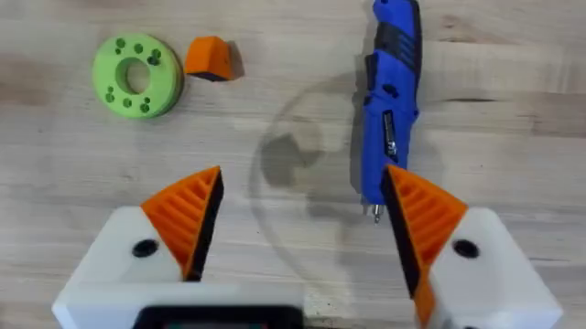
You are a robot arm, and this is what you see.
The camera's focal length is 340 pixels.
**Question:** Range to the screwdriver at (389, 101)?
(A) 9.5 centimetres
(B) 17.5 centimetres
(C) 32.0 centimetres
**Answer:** (C) 32.0 centimetres

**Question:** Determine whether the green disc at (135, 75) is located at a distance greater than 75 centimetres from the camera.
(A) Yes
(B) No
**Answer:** (B) No

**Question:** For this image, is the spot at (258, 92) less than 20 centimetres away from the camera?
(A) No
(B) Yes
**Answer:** (A) No

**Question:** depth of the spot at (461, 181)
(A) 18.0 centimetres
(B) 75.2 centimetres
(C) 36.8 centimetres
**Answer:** (C) 36.8 centimetres

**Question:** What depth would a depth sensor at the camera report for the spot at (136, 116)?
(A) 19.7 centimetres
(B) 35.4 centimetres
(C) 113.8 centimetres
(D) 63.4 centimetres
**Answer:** (B) 35.4 centimetres

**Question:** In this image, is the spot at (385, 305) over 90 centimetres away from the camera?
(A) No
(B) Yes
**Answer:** (A) No

